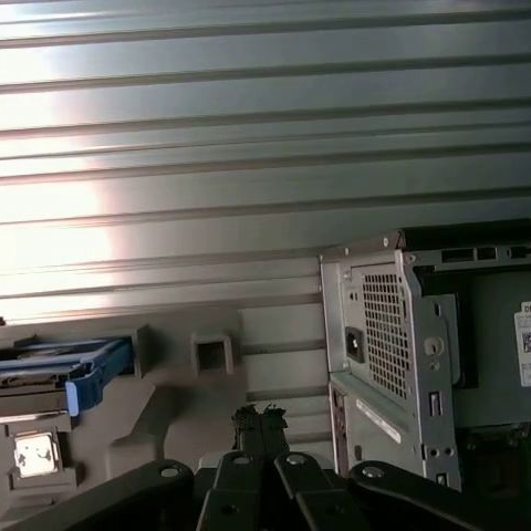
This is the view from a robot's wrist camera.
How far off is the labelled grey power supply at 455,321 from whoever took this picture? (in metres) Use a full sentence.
Looking through the camera, the labelled grey power supply at 455,321 is about 0.206 m away.
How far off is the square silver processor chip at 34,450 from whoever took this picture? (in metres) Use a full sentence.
Looking through the camera, the square silver processor chip at 34,450 is about 0.347 m away.
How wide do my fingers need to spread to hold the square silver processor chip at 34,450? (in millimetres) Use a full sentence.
The breadth of the square silver processor chip at 34,450 is about 34 mm.
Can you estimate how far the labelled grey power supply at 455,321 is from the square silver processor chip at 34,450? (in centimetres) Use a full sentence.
A string stretched from the square silver processor chip at 34,450 to the labelled grey power supply at 455,321 would measure 32.1 cm.
